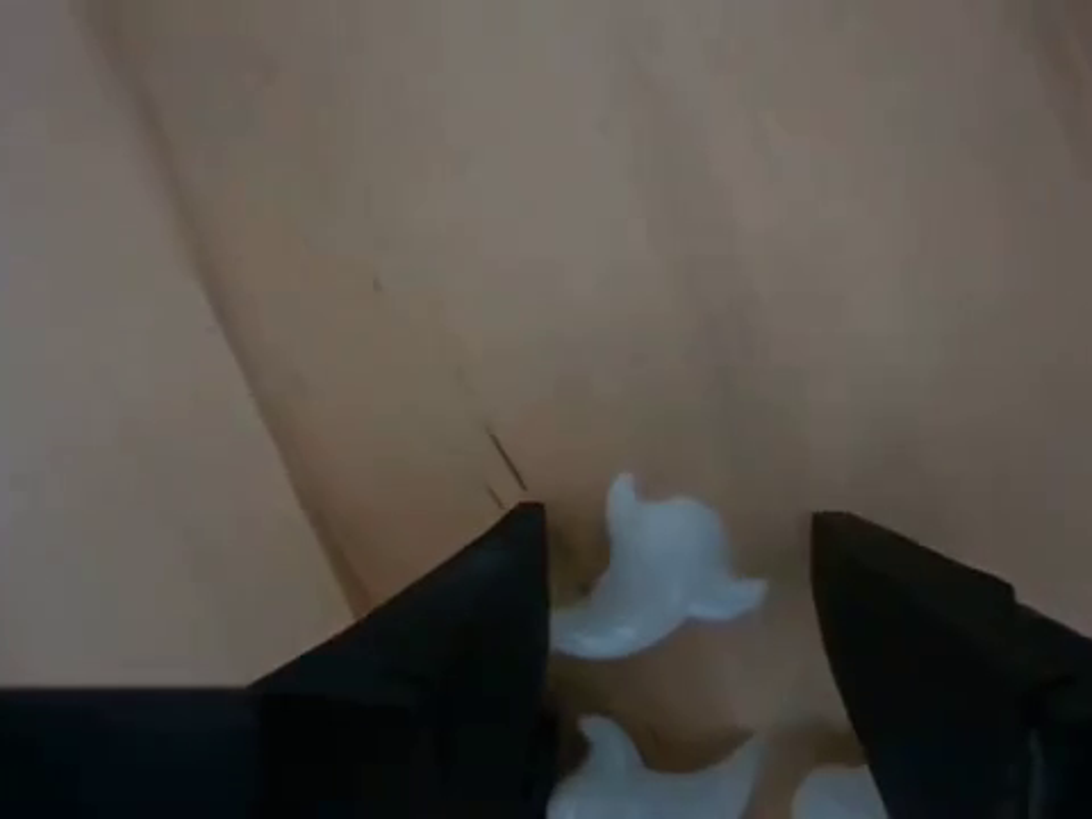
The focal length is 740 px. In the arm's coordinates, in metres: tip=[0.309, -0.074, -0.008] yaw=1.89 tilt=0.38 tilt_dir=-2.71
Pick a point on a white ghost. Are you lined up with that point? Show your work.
White ghost: at (665, 583)
Spot straight below the gripper: (701, 544)
Error right in the image ≈ -0.005 m
Error up in the image ≈ -0.006 m
Image right, in the arm's axes = (cos(yaw), sin(yaw)) = (cos(1.89), sin(1.89)) = (-0.314, 0.949)
Image up, in the arm's axes = (-sin(yaw), cos(yaw)) = (-0.949, -0.314)
Move = error right × image right + error up × image up = -0.005 × (-0.314, 0.949) + (-0.006) × (-0.949, -0.314) = (0.007, -0.003) m
Target = tip + move = (0.309, -0.074) + (0.007, -0.003) = (0.316, -0.077) m
Length of the move = √(0.007² + (-0.003)²) = 0.008 m
Lined up (within 0.02 m)? 0.008 < 0.02, so yes
